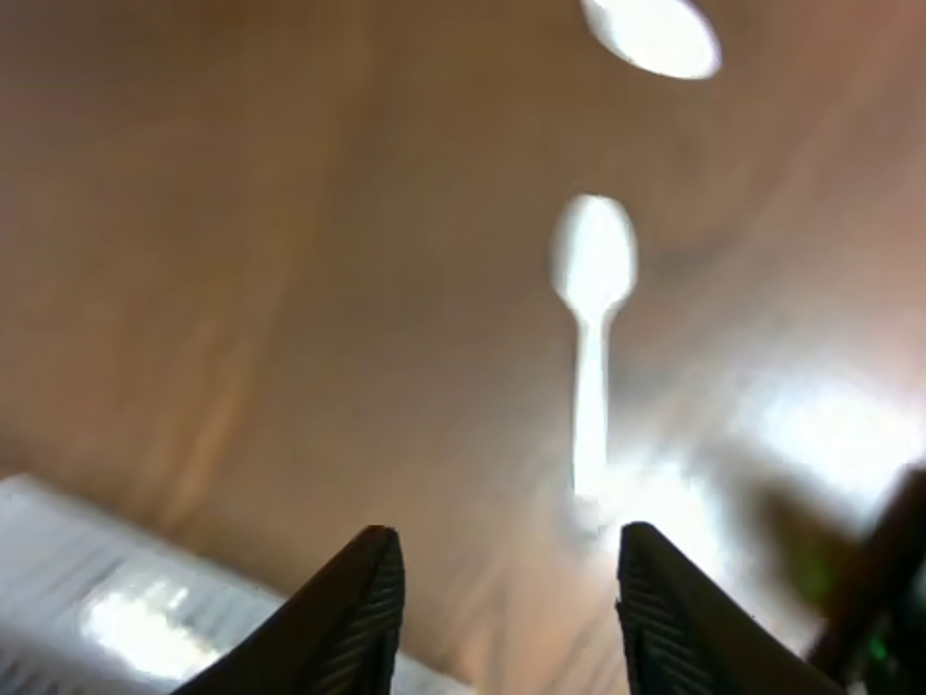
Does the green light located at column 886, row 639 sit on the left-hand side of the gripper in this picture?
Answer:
No.
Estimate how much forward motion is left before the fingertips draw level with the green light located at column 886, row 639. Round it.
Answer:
Approx. 0.18 metres.
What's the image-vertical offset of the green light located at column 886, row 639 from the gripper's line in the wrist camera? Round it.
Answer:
Down: 0.23 metres.
